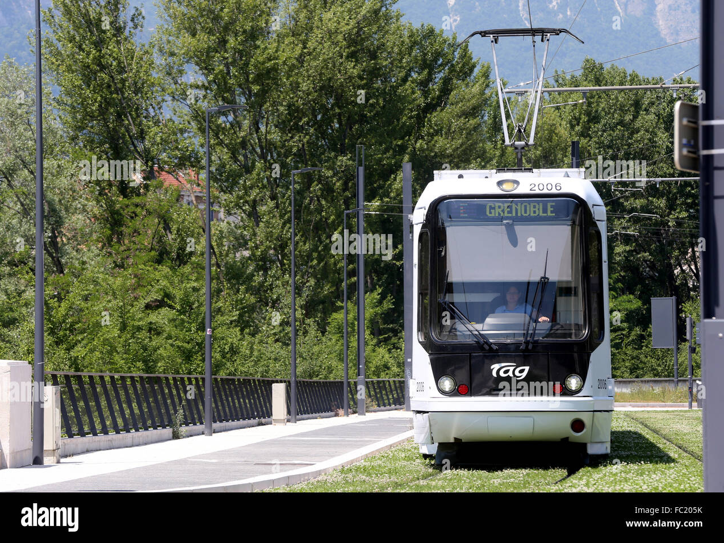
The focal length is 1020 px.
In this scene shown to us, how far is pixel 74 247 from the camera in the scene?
53.7m

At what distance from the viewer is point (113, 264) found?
5256 cm

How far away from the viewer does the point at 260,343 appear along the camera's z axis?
1971 inches

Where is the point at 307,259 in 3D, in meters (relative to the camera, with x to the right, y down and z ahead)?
(-2.86, -0.61, 53.62)

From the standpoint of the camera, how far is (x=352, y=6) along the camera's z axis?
185 feet

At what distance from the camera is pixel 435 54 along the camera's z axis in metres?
62.7

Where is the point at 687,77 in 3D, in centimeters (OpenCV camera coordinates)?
(2022, -1203, 6351)

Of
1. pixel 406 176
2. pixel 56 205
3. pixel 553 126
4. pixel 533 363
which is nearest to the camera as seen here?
pixel 533 363

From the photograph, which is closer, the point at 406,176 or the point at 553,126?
the point at 406,176

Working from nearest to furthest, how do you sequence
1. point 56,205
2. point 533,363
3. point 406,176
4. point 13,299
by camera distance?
point 533,363
point 406,176
point 13,299
point 56,205

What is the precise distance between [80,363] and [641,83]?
44900mm

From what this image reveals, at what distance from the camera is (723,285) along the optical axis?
6684 millimetres

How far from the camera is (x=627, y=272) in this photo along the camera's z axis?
221 feet

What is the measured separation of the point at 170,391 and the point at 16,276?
92.1 ft

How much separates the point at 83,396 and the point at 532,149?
44.7 meters

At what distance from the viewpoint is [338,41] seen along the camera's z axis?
5506 cm

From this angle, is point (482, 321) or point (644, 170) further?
point (644, 170)

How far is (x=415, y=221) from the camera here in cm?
1361

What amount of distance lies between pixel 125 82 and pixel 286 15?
10.5 metres

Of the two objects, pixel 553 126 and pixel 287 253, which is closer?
pixel 287 253

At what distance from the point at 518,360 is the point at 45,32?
46.9 m

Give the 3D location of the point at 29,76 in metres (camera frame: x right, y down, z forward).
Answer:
(-18.01, -10.56, 55.40)

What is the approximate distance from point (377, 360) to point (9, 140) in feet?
72.0
